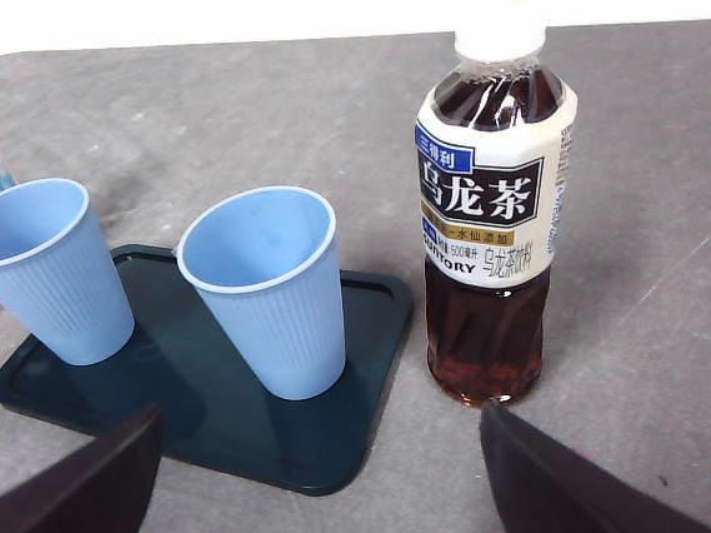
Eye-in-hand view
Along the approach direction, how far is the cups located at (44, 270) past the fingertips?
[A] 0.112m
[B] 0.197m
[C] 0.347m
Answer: B
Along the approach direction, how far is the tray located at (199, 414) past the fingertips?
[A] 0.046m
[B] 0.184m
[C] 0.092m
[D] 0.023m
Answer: B
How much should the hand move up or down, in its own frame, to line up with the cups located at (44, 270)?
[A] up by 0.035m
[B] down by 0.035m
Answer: B
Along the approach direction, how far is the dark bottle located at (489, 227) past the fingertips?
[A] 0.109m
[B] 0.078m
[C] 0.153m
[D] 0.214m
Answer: A
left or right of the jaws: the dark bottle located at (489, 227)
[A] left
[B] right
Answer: B
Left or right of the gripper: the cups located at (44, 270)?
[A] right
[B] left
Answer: B
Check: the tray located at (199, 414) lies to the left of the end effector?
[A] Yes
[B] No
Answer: A
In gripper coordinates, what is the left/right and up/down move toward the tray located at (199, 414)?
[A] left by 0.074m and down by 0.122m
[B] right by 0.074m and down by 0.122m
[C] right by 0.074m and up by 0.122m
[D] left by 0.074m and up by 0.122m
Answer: A
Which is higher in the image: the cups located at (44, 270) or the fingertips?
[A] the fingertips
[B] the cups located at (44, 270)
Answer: B
